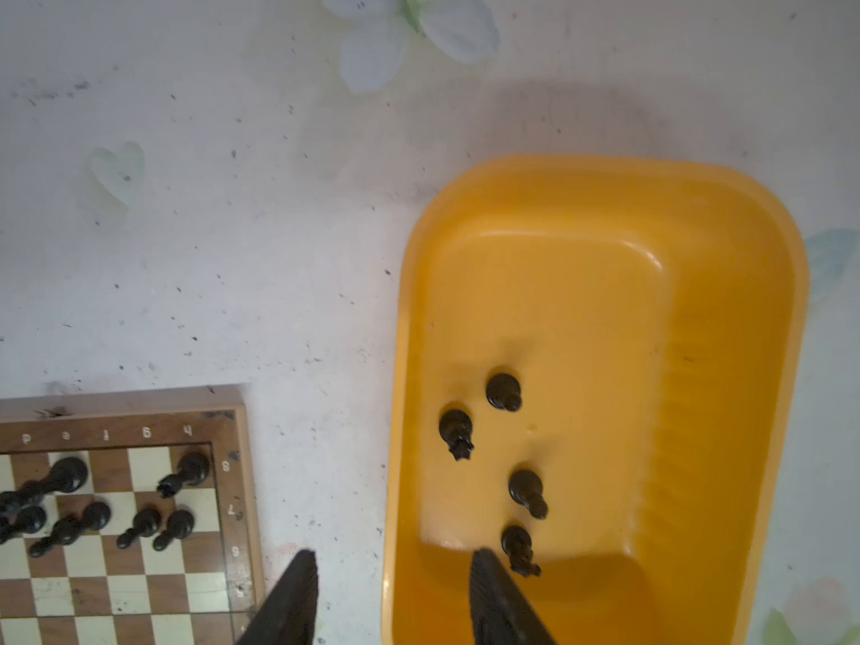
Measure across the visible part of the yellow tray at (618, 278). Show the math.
True span ≈ 16.4 cm
Opposite edges: (393, 406), (784, 430)
Span in the image = √((784 - 393)² + (430 - 406)²) = 392 px
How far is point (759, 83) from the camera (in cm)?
20.1
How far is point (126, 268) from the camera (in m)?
0.229
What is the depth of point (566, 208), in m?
0.191
